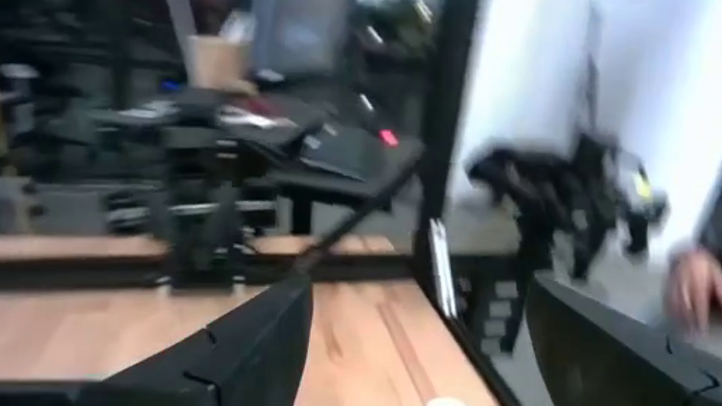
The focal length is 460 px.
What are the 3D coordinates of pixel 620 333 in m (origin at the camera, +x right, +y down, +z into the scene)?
(0.042, 0.021, 0.071)

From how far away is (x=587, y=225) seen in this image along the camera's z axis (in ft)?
2.530

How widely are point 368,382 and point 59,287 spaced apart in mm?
489

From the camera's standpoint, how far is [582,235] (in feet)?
2.558

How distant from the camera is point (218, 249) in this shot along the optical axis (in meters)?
0.760

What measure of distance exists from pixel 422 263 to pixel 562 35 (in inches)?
25.35

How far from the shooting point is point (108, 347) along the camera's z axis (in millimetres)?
579

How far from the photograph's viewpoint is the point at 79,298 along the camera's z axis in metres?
0.672

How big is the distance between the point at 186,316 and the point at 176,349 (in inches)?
25.38

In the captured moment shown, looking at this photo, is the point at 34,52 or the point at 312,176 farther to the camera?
the point at 34,52

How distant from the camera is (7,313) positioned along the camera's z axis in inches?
24.48

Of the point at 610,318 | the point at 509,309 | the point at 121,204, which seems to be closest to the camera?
the point at 610,318

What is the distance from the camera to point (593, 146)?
0.842 m

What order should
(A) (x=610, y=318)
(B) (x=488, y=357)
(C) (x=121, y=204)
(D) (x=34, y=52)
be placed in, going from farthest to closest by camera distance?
(D) (x=34, y=52) → (B) (x=488, y=357) → (C) (x=121, y=204) → (A) (x=610, y=318)

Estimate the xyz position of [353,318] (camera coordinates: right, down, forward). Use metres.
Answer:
(-0.011, 0.177, 0.694)

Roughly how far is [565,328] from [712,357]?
0.081 feet

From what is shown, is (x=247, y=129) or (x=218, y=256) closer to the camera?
(x=247, y=129)

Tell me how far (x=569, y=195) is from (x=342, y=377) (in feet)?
1.732

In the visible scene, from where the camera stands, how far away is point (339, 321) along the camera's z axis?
68.6 cm

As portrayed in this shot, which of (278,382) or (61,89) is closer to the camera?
(278,382)

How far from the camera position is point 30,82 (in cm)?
259.7

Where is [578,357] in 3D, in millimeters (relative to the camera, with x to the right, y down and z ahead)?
(39, 28, 79)

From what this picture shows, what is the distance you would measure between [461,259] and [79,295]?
650 mm
